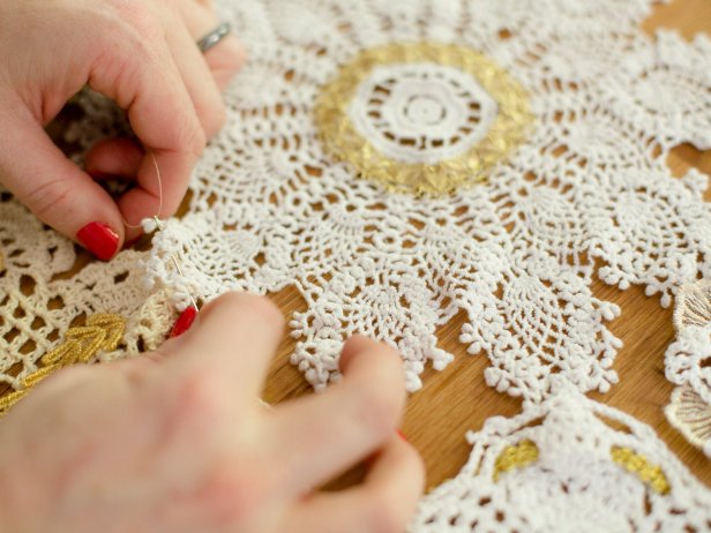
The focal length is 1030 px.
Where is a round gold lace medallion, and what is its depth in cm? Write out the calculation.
Pixel: (421, 117)
Endpoints: (315, 117), (530, 117)
Apparent span = 530 - 315 = 215 px
Physical span ≈ 7.5 cm
Depth = focal length × physical span / apparent span = 1030 × 7.5 / 215 = 35.9 cm
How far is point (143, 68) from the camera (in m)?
0.316
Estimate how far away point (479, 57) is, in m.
0.374
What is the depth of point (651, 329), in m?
0.312
